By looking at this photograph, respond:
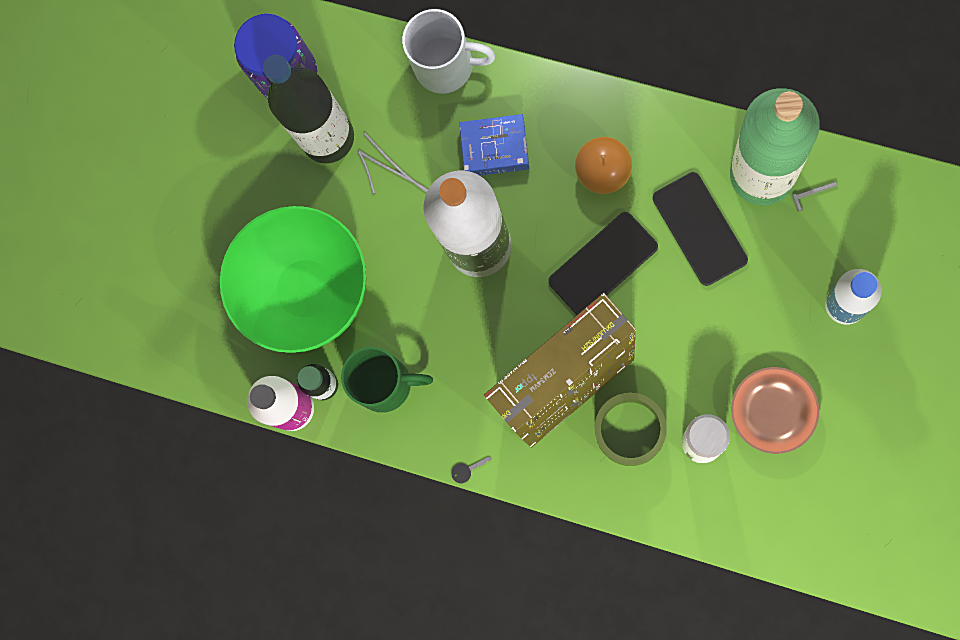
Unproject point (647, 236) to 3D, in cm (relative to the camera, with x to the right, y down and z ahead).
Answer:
(22.4, -11.1, 192.1)

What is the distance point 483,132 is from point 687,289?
34.6cm

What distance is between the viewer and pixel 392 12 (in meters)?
2.846

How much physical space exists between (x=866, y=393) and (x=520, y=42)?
121.3 centimetres

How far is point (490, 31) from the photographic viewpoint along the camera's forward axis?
282.0cm

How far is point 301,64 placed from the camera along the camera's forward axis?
1921 millimetres

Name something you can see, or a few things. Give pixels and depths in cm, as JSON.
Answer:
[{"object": "mug", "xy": [378, 379], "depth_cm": 193.2}]

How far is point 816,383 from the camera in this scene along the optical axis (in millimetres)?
1878

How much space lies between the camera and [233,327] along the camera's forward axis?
196.7 cm

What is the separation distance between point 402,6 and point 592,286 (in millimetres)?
1133

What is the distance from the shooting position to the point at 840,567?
6.037 ft

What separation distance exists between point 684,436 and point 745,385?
0.128m

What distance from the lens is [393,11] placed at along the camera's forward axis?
9.338 feet

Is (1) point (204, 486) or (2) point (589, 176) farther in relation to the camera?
(1) point (204, 486)

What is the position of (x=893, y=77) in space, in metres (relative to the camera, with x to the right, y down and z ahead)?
(0.784, -0.460, 2.727)

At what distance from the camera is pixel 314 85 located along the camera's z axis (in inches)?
70.32

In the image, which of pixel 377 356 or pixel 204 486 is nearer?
pixel 377 356

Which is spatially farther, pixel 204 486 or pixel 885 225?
pixel 204 486
